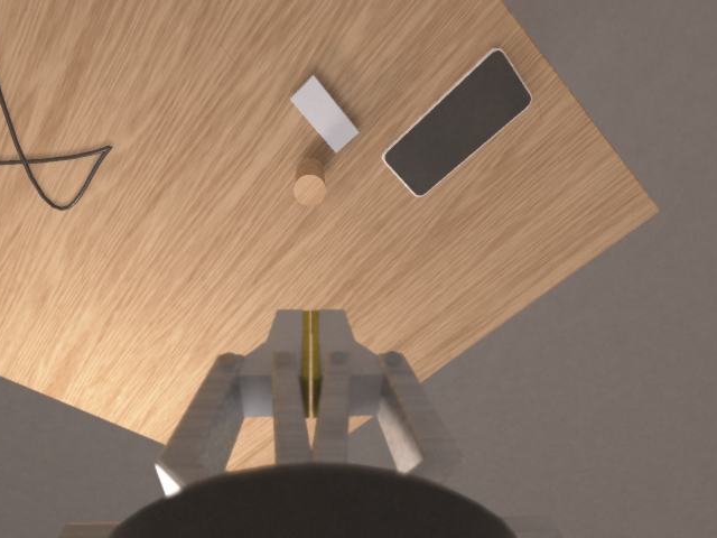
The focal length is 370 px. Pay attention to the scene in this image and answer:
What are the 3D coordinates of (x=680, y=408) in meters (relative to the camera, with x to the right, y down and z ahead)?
(1.520, 0.670, 1.961)

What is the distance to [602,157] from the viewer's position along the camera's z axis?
43.0cm

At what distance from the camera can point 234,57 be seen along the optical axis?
0.33 meters

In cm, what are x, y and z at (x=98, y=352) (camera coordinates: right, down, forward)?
(-38.1, 12.2, 48.9)

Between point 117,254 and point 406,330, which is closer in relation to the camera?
point 117,254

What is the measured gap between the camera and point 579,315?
1.57 metres

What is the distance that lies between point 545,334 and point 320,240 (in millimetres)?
1445

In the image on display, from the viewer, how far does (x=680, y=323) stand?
5.418 feet

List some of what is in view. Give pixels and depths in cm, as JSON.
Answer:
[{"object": "phone", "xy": [458, 122], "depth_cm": 38.2}, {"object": "cylinder", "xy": [309, 182], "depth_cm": 34.0}, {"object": "block", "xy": [324, 113], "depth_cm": 35.1}]

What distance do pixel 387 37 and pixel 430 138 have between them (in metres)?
0.10

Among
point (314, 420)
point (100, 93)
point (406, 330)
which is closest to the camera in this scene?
point (100, 93)

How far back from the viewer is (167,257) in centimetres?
42.6

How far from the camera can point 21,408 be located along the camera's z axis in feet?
4.97

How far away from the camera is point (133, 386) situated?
53.0 cm

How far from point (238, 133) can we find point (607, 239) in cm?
45.4

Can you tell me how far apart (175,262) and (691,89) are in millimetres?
1453

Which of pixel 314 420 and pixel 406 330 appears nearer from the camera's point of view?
pixel 406 330

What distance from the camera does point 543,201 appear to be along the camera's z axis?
1.473ft
